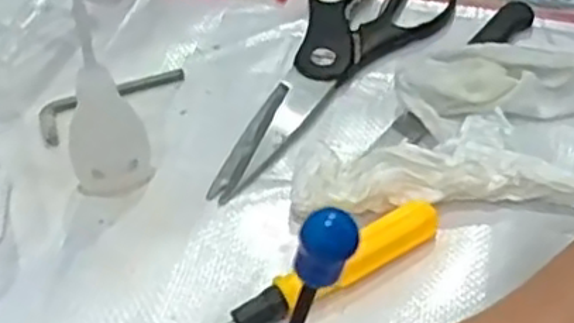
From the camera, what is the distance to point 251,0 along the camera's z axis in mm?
501

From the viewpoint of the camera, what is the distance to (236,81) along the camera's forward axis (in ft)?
1.510

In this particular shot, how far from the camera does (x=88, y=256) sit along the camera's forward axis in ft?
1.229

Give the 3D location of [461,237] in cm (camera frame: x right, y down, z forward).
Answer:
(8.0, 3.5, 37.2)

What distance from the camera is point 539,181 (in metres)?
0.372

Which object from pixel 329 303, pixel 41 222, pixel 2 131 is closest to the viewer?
pixel 329 303

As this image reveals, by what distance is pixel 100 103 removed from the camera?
0.376 metres

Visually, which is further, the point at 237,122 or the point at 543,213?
the point at 237,122

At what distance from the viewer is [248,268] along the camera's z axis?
36.8 cm

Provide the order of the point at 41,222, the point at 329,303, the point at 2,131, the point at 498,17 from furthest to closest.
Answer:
the point at 498,17
the point at 2,131
the point at 41,222
the point at 329,303

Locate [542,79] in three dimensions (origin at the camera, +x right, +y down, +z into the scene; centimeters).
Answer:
(13.7, -4.4, 43.0)

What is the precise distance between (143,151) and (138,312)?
0.263 ft

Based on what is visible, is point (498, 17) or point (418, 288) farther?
point (498, 17)

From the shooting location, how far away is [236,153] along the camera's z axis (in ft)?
1.345

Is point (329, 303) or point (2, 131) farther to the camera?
point (2, 131)

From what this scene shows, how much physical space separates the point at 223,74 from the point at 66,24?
105mm

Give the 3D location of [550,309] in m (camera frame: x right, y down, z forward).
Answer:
(0.094, 0.053, 0.286)

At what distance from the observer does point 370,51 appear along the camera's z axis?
1.523ft

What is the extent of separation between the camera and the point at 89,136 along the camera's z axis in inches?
15.10

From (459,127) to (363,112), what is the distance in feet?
0.197

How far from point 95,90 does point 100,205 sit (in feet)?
0.183

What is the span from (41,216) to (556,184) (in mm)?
240
